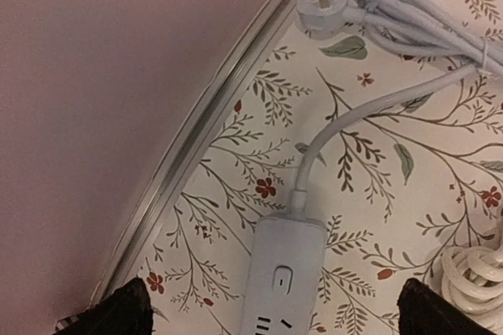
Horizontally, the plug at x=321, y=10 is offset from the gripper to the right.
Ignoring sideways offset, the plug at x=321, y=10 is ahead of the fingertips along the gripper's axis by 14.2 centimetres.
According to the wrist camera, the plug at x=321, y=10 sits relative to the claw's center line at 9.5 centimetres up.
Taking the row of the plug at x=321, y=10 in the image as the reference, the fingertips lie below it.
